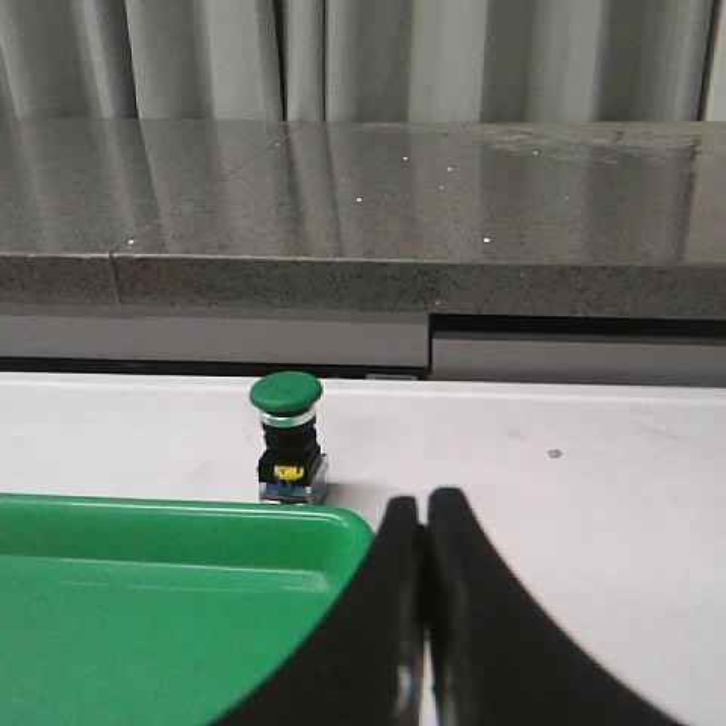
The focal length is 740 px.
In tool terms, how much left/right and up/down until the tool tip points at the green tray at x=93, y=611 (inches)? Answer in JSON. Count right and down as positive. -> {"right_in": -6, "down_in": 7}
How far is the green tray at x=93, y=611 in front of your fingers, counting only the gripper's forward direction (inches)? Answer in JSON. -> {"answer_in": 7}
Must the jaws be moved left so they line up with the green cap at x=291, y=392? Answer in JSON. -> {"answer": true}
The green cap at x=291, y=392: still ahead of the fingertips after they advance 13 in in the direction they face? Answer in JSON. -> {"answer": false}
